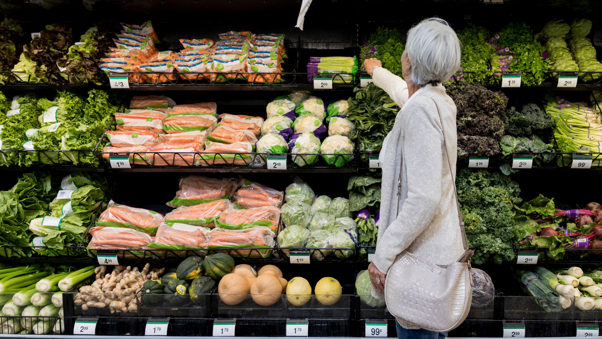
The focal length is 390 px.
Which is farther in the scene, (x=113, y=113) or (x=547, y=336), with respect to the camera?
(x=113, y=113)

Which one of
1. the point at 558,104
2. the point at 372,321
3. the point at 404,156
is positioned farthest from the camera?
the point at 558,104

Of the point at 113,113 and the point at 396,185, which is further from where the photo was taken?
the point at 113,113

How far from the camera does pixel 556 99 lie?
2.72 m

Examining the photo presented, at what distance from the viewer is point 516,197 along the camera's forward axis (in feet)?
8.44

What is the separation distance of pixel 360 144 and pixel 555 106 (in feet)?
4.62

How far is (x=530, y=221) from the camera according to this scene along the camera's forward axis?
254 cm

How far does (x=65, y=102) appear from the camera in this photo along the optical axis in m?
2.69

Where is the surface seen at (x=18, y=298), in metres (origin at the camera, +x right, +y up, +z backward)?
(-1.73, -0.79, -2.42)

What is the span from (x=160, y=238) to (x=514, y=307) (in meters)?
2.14

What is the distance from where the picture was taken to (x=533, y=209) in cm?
260

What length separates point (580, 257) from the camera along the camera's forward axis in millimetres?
2486

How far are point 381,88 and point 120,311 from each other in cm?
197

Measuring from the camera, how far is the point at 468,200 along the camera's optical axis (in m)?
2.46

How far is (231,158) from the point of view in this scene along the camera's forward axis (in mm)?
2459

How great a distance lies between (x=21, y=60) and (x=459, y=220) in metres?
2.91

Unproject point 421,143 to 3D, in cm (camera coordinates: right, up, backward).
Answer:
(43, 9, -141)

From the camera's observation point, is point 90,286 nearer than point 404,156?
No

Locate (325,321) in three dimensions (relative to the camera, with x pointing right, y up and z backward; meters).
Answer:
(0.14, -0.88, -2.28)

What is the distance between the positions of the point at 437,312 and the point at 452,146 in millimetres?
632

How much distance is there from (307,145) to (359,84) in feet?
1.76

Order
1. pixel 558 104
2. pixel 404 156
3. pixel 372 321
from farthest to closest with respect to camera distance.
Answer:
1. pixel 558 104
2. pixel 372 321
3. pixel 404 156

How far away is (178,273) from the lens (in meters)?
2.37
